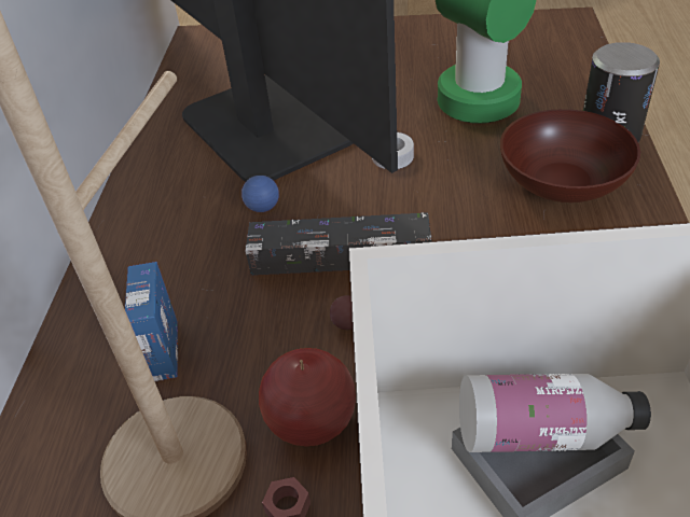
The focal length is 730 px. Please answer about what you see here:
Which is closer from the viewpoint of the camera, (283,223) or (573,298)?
(573,298)

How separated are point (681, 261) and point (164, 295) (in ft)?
1.473

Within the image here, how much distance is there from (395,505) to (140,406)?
213mm

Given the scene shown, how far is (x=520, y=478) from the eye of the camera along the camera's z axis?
0.581 meters

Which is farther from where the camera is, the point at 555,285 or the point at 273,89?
the point at 273,89

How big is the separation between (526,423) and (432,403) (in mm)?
117

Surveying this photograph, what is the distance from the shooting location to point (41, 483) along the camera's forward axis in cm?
61.5

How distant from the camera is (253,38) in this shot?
86.3cm

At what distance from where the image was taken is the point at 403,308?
0.578 m

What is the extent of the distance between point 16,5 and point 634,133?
0.694m

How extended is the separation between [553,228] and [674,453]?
285 millimetres

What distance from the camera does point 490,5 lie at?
83.6 cm

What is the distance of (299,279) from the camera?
0.769 meters

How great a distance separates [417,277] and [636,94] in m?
0.442

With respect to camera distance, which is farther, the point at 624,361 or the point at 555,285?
the point at 624,361

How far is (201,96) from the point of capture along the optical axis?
1.054 meters

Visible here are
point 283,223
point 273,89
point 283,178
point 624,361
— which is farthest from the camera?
point 273,89

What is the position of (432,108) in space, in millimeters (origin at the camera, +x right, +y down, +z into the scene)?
(119, -204, 989)

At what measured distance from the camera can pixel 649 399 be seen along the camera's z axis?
62.9 centimetres

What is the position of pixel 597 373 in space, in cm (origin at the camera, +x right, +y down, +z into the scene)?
(22.4, 10.2, 64.5)

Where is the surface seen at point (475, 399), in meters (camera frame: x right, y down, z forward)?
(0.097, 0.105, 0.542)

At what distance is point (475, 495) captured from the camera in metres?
0.576

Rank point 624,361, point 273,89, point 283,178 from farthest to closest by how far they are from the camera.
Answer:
point 273,89, point 283,178, point 624,361
